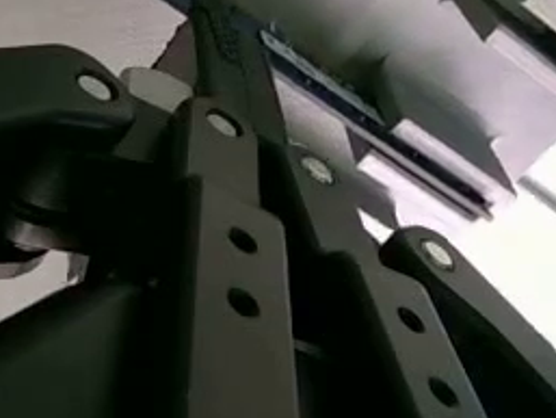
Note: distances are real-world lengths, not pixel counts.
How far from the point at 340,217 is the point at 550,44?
79 mm

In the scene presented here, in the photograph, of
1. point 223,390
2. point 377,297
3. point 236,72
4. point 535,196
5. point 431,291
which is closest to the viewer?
point 223,390

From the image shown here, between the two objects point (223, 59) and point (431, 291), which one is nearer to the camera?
point (431, 291)

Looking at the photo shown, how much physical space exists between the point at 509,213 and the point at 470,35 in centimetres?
5.8

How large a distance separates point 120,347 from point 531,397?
5.5cm

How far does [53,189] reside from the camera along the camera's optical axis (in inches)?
4.37

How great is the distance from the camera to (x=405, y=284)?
10.9 centimetres

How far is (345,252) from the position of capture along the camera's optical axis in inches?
4.32

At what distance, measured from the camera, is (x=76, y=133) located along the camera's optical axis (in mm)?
108

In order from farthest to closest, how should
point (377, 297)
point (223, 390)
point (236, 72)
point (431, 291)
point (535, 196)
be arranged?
1. point (535, 196)
2. point (236, 72)
3. point (431, 291)
4. point (377, 297)
5. point (223, 390)

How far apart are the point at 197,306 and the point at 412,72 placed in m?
0.129

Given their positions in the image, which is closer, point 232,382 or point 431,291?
point 232,382

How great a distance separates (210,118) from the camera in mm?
125

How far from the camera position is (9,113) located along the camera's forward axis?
10.0cm

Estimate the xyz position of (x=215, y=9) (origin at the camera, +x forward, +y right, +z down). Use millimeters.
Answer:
(163, -12, -38)

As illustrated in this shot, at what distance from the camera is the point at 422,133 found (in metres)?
0.180

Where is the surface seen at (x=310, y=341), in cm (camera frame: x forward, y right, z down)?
(10.6, 0.4, 1.6)

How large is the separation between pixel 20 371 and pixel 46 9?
126 millimetres

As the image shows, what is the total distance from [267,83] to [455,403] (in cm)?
7.1

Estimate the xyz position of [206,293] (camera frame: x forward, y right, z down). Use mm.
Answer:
(85, -7, 8)

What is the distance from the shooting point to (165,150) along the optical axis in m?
0.117

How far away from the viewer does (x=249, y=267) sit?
0.093 m

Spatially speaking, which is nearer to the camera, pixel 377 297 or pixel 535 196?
pixel 377 297
